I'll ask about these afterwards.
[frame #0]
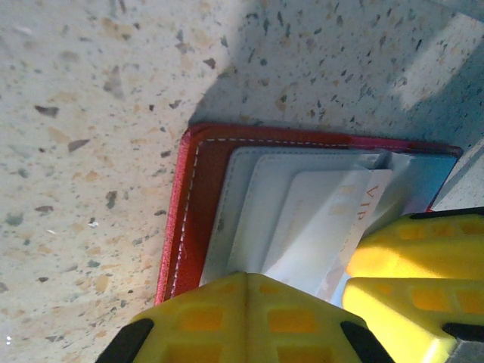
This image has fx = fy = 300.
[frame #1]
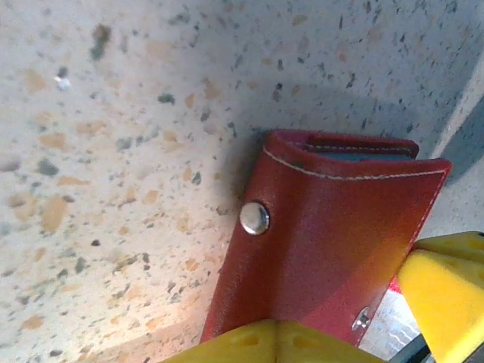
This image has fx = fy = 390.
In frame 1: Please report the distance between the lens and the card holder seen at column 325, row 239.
84 mm
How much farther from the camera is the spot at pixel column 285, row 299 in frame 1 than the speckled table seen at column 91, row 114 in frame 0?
33 mm
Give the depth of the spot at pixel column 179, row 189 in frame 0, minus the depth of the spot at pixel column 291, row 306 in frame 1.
-21 mm
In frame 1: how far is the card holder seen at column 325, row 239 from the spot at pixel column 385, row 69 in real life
47 mm
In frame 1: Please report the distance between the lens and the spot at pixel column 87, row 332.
72 mm
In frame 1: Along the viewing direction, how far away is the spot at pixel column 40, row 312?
63 mm
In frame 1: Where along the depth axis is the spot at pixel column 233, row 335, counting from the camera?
79 mm
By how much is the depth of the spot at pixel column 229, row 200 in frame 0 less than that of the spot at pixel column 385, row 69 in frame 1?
22 mm
